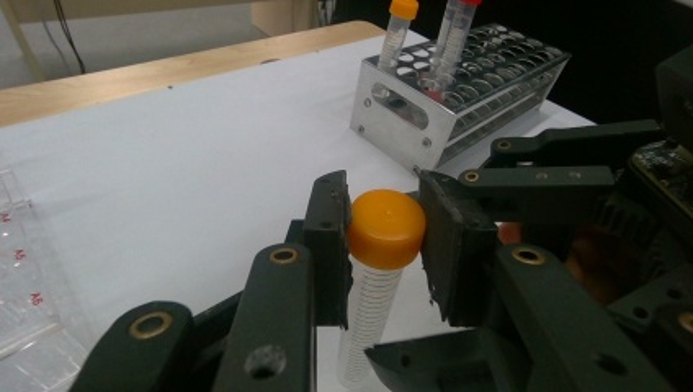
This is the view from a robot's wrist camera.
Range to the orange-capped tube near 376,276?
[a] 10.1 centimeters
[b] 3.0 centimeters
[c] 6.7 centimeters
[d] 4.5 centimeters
a

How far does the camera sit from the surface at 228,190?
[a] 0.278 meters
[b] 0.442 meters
a

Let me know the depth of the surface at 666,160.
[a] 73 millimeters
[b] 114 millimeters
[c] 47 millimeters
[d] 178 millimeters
b

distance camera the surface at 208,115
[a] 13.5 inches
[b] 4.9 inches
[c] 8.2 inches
a

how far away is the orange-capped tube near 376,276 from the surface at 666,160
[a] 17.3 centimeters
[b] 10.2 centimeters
b

